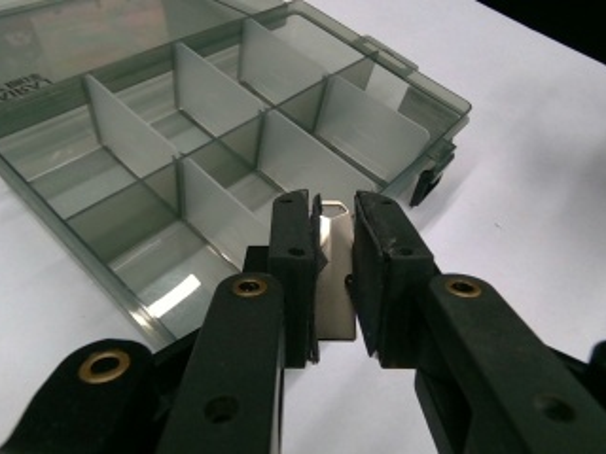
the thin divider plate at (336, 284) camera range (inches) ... 3.3
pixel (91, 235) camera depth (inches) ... 5.9
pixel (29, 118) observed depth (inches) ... 6.9
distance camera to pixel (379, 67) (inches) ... 9.7
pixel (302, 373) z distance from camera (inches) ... 6.3
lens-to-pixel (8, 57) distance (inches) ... 9.0
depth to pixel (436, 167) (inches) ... 8.1
